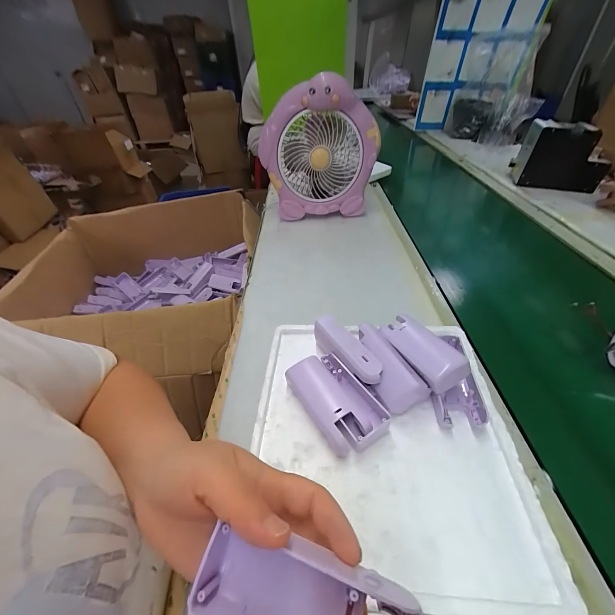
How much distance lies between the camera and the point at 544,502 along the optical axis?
0.26m

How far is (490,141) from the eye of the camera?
1.07 meters

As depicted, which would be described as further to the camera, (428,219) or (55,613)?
(428,219)

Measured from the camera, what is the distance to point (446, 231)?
154.1 cm

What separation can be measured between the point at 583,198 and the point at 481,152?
0.48 metres

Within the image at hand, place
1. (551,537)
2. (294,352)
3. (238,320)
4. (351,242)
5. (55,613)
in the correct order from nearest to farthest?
(55,613) < (551,537) < (294,352) < (238,320) < (351,242)

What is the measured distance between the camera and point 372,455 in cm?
28.0

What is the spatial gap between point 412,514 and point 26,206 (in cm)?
222.1

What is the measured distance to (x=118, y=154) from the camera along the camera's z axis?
6.185 ft

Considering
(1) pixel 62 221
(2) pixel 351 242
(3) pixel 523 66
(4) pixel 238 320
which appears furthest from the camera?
(1) pixel 62 221

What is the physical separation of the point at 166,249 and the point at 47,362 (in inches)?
32.85

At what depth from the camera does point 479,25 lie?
1.17m

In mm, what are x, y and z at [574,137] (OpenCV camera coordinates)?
(658, -418, 708)

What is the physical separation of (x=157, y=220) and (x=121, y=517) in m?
0.95

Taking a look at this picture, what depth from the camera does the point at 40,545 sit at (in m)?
0.14

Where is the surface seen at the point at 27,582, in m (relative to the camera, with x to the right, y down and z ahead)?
(-0.132, 0.130, 0.136)

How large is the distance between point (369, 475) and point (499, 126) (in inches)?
54.64

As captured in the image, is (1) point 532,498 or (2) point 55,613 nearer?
(2) point 55,613

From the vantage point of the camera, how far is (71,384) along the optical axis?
0.25m

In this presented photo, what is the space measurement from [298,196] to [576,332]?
1.876ft

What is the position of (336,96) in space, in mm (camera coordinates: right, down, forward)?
(59, -423, 577)

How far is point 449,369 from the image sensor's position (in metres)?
0.28

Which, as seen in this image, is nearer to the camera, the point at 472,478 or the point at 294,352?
the point at 472,478
